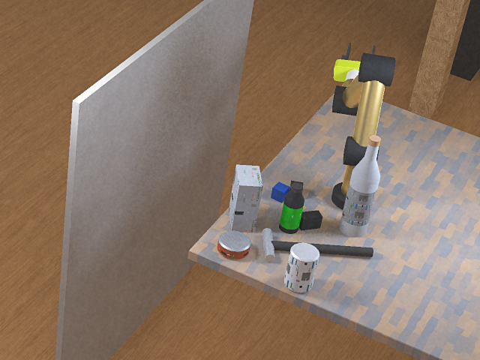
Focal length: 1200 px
Prompt: How far back from the lens is the can at (x=301, y=267), in m?
Response: 2.98

Prompt: Which is more close to camera, the block at (x=310, y=220) or point (x=359, y=48)?
Response: block at (x=310, y=220)

Prompt: As seen in the photo, which lies farther from the camera: the bottle at (x=292, y=209) or point (x=321, y=88)?
Response: point (x=321, y=88)

Prompt: distance from camera to the box at (x=245, y=198), in m?
Response: 3.14

Prompt: What is the Euclidean distance between the box at (x=245, y=198) and the bottle at (x=292, y=209), in m?
Response: 0.13

Prompt: How far away does point (x=256, y=220) sit from the point where this was shot, in m?
Response: 3.19

Prompt: how far apart point (x=363, y=197) and the can at (x=301, y=267)
(Unit: m)
Response: 0.31

Prompt: Could you estimate how far point (x=359, y=161) is from the camera, in m?
Response: 3.26

